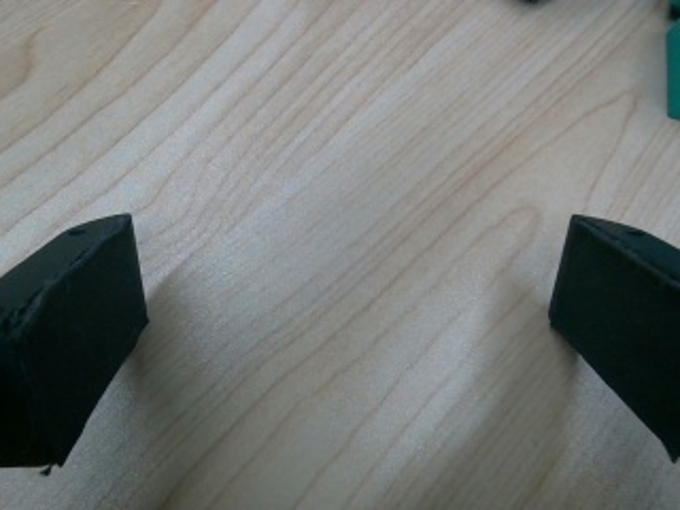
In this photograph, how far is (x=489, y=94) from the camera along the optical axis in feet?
0.404

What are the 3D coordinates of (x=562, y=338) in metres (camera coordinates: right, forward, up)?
(0.047, 0.100, -0.018)

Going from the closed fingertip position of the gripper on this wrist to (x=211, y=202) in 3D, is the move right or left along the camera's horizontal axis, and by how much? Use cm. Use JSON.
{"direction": "left", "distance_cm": 3.0}

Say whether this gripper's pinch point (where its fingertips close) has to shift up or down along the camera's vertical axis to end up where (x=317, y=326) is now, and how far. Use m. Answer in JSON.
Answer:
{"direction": "down", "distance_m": 0.020}

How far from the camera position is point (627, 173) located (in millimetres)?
116

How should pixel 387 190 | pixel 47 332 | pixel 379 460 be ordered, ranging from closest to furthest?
pixel 47 332 → pixel 379 460 → pixel 387 190

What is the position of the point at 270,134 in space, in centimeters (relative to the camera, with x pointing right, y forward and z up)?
(-1.7, 11.5, 3.0)

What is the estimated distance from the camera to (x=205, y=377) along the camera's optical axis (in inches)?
3.63

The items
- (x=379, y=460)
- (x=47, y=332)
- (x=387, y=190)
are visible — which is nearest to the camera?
(x=47, y=332)

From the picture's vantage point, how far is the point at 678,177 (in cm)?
11.7

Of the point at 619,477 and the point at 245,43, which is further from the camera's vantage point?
the point at 245,43

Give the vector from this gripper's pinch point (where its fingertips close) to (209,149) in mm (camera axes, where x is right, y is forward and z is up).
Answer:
(-32, 5, 21)

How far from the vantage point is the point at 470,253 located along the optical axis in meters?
0.106

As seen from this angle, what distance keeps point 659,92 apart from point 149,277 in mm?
139

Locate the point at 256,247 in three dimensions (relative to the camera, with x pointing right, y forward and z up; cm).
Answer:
(-1.9, 10.3, 0.2)

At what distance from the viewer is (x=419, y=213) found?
0.109m

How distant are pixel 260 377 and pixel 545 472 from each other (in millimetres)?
58

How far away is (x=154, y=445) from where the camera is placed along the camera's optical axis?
0.285ft

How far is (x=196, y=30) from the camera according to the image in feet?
0.416

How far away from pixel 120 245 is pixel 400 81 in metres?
0.084

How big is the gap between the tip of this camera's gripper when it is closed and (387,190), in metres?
0.016

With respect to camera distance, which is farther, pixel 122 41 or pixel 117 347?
pixel 122 41

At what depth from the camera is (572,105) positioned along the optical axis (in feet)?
0.405

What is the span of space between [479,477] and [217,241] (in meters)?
0.072

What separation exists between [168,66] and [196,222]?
4.8cm

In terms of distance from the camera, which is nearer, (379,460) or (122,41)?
(379,460)

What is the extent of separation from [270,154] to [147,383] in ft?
0.195
